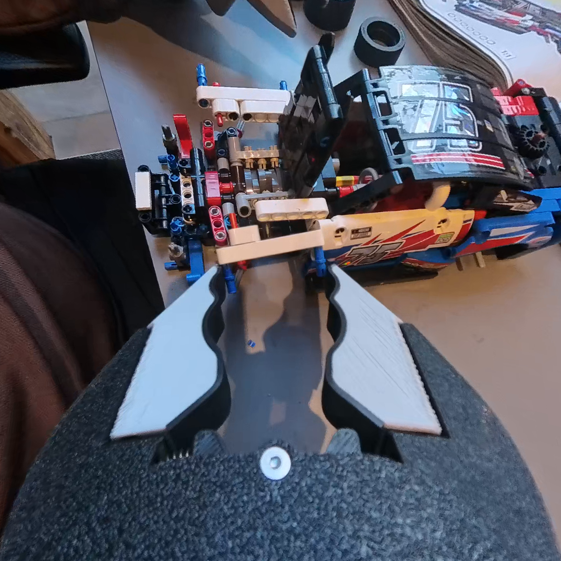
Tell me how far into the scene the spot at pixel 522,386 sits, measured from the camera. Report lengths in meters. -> 0.18 meters
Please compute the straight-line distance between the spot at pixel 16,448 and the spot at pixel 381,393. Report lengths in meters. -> 0.19 meters
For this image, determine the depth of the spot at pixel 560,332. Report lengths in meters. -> 0.20 meters
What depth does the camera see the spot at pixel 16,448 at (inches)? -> 5 inches
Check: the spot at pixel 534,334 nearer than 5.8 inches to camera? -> no
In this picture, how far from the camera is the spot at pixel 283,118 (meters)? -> 0.15 meters
